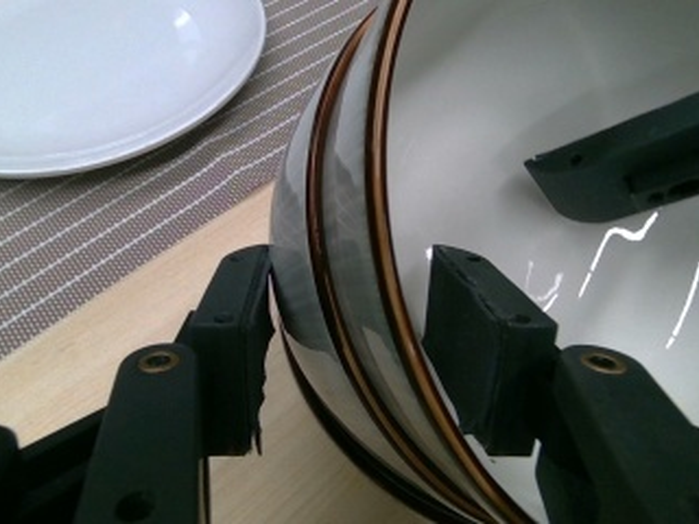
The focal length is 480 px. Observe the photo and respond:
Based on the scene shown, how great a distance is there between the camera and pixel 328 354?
3.02 inches

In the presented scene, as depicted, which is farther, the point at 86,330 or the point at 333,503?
the point at 86,330

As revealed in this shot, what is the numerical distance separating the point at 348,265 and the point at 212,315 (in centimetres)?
2.4

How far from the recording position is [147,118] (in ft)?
0.743

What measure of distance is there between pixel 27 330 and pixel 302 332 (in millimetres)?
148

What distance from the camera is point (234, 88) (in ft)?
0.739

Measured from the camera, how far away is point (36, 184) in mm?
211

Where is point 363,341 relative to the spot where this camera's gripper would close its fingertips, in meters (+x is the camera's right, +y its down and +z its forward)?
(0.002, 0.004, -0.043)

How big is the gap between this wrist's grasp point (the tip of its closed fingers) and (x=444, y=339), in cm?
2.7

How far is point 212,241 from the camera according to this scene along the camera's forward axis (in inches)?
7.93

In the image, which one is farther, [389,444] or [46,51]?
[46,51]

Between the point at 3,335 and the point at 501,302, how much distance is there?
0.186 m

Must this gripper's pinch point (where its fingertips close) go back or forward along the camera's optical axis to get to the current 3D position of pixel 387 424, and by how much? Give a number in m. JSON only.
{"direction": "back", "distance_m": 0.041}

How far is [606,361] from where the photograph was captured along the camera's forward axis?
0.071 meters

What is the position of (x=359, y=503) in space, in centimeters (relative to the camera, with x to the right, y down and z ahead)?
(0.3, 7.8, 15.4)

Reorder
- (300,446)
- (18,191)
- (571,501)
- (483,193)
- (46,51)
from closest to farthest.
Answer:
(571,501), (483,193), (300,446), (18,191), (46,51)

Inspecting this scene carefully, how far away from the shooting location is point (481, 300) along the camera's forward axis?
8.1 centimetres

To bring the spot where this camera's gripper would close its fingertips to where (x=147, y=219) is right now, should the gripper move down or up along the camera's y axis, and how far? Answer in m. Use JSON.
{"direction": "up", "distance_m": 0.027}

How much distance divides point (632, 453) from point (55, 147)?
0.790 feet

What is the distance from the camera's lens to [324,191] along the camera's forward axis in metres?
0.075

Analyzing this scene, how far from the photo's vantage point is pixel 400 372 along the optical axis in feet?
0.217

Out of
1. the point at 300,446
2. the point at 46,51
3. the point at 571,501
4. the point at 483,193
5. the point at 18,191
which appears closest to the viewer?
the point at 571,501

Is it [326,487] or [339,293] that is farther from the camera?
[326,487]

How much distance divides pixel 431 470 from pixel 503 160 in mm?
90

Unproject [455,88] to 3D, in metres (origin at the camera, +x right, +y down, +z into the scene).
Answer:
(0.024, -0.041, 0.113)

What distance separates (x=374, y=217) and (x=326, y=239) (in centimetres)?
1.3

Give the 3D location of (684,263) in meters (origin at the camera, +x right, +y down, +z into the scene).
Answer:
(0.098, 0.000, 0.147)
